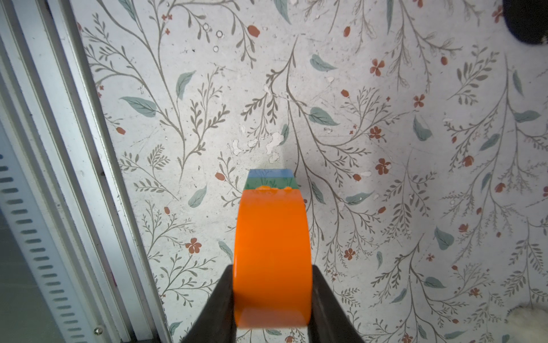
Prompt: What's the orange half-round lego's width?
A: 0.100 metres
B: 0.056 metres
C: 0.180 metres
D: 0.031 metres
Response: D

